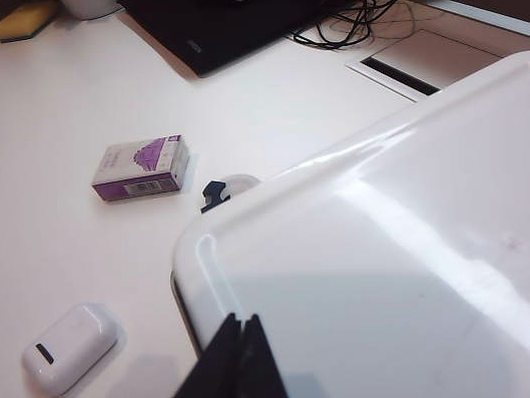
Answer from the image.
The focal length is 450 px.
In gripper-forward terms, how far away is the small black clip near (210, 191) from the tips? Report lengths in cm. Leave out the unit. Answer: 24.3
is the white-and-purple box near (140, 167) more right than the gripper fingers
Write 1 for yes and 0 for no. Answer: 0
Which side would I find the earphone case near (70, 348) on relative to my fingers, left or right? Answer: left
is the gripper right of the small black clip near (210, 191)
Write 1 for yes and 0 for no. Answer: 1
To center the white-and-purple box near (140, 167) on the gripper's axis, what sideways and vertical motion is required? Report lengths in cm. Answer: left by 12.8 / down by 14.1
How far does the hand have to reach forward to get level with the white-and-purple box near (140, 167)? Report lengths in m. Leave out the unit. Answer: 0.278
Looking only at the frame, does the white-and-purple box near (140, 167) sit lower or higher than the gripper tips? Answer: higher
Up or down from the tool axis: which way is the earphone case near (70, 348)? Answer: down
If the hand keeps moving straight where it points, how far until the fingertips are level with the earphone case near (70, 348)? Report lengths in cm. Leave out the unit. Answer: 11.8
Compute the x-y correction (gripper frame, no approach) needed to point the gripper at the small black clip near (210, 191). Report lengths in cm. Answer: left by 6.0 / down by 14.1
